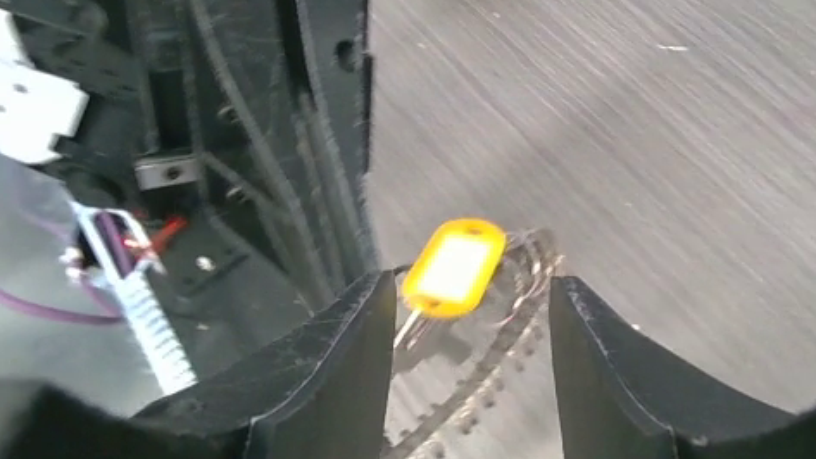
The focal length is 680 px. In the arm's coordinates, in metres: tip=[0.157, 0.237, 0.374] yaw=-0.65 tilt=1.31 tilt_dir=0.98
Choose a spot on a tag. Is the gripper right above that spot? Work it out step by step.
Tag: pixel (454, 264)
Where the gripper would land: (580, 440)
Offset right in the image ≈ -0.012 m
Offset up in the image ≈ 0.020 m
Image right, in the arm's axes = (cos(yaw), sin(yaw)) = (cos(-0.65), sin(-0.65)) = (0.796, -0.605)
Image up, in the arm's axes = (-sin(yaw), cos(yaw)) = (0.605, 0.796)
Move = offset right · image right + offset up · image up = -0.012 · (0.796, -0.605) + 0.020 · (0.605, 0.796) = (0.003, 0.023) m
Target = tip + move = (0.157, 0.237) + (0.003, 0.023) = (0.160, 0.260) m
Length of the move = √(0.003² + 0.023²) = 0.023 m
Lined up (within 0.02 m)? 0.023 ≥ 0.02, so no
